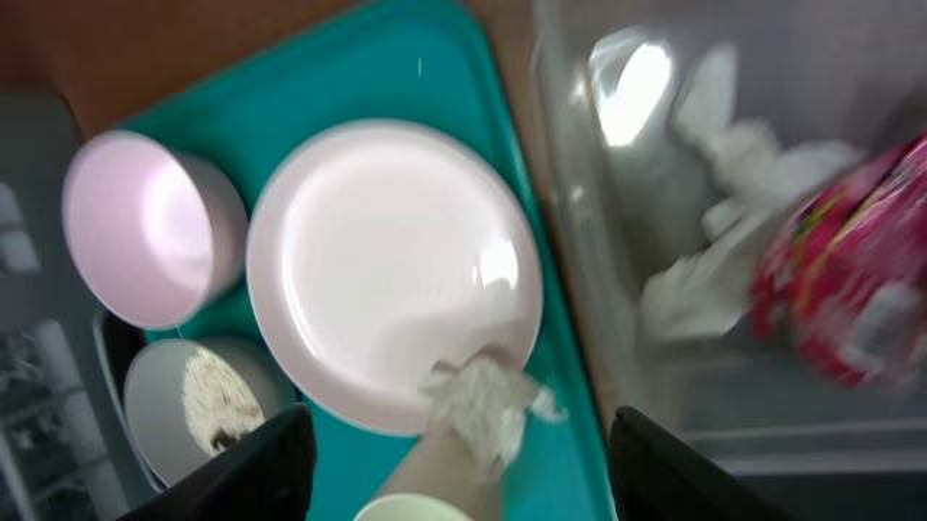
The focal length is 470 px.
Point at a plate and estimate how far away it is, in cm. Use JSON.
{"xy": [394, 265], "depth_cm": 29.0}
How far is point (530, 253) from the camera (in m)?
0.248
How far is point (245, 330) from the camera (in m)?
0.334
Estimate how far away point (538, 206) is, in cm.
25.4
